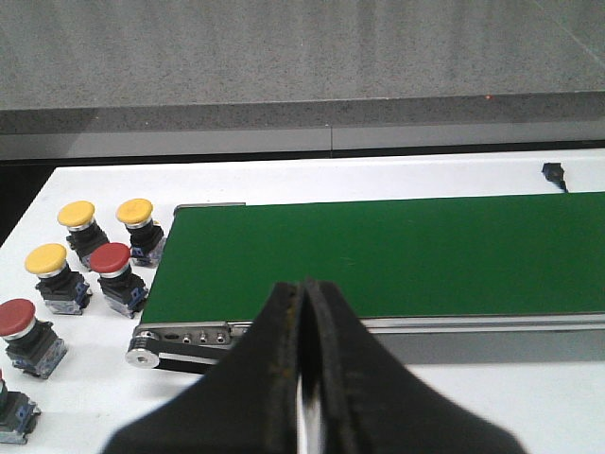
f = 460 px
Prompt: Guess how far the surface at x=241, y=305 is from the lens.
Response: approx. 40.5 cm

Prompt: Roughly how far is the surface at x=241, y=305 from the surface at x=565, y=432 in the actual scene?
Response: approx. 28.4 cm

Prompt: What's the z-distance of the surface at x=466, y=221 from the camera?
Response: approx. 46.6 cm

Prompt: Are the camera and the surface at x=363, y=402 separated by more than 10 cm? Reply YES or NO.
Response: NO

